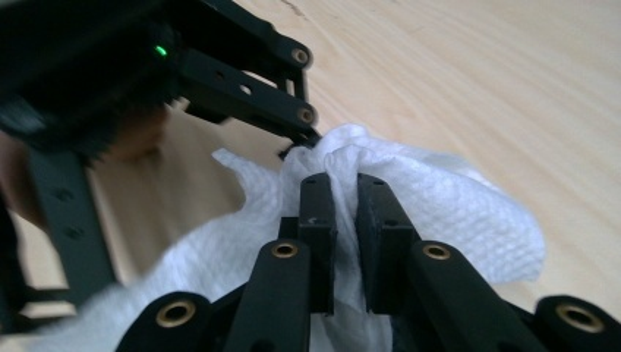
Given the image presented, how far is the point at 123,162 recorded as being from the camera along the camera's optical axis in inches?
7.00

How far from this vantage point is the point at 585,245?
0.496 ft

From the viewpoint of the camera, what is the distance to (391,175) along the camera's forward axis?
87 mm

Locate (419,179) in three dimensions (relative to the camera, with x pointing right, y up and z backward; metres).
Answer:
(0.030, -0.001, -0.086)

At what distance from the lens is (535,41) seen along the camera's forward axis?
0.25 metres

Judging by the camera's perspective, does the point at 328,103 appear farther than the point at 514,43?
No

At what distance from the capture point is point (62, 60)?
0.08 meters

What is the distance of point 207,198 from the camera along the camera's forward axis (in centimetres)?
16.5

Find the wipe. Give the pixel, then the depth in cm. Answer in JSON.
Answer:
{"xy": [453, 213], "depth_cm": 8.6}

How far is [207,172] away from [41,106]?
98 millimetres

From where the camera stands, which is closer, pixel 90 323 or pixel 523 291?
pixel 90 323

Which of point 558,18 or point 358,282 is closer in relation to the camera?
point 358,282

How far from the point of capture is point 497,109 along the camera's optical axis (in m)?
0.20

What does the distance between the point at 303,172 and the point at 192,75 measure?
45mm

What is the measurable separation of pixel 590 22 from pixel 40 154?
37.0 cm

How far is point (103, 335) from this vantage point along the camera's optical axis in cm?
7.4

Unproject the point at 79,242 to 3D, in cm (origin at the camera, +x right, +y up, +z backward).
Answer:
(-6.0, -1.7, -8.2)
